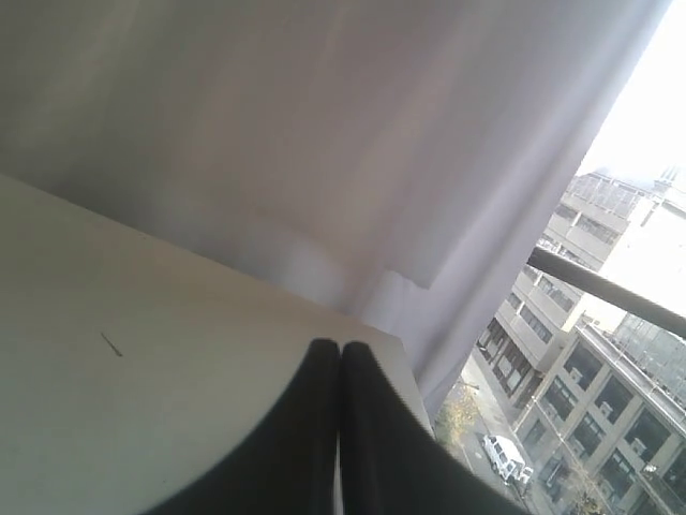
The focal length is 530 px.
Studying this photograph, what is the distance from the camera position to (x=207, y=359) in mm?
550

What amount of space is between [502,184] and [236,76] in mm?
413

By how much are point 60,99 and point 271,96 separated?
292 mm

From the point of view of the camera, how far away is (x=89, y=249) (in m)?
0.656

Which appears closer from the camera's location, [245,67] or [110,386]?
[110,386]

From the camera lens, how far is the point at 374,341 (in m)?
0.797

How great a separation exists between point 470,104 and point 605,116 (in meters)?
0.193

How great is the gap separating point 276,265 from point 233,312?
0.174 m

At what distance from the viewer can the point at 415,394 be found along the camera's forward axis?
701mm

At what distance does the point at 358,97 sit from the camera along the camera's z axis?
2.424 ft

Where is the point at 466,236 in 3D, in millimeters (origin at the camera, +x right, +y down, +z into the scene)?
(195, 3, 825)

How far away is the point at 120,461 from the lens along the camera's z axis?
1.246 ft

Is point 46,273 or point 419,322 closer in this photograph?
point 46,273

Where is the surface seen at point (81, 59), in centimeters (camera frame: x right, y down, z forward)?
(-35.0, -23.6, 71.9)

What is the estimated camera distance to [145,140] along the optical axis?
76.2 centimetres

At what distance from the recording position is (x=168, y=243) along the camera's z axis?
815 millimetres

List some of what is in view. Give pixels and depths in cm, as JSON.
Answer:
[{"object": "white curtain", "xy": [323, 129], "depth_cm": 75.8}]

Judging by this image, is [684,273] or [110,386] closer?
[110,386]
